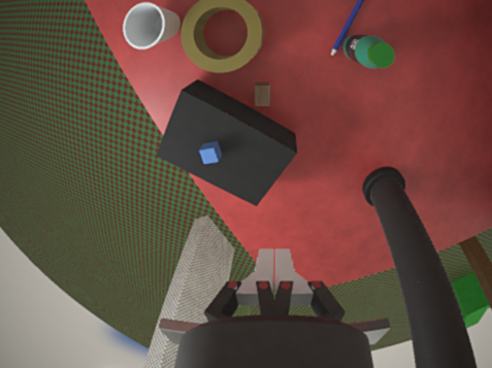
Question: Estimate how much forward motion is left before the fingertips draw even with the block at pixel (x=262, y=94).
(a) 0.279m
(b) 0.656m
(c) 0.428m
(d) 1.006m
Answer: (a)

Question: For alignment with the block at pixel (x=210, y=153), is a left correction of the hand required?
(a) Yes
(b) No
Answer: (a)

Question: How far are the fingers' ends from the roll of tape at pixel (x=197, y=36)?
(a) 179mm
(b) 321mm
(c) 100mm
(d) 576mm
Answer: (b)

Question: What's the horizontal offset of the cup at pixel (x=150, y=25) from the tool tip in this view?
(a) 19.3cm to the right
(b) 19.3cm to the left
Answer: (b)

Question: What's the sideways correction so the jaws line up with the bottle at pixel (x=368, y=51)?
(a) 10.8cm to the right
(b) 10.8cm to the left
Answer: (a)

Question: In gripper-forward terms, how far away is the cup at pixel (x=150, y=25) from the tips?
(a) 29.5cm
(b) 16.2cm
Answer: (a)

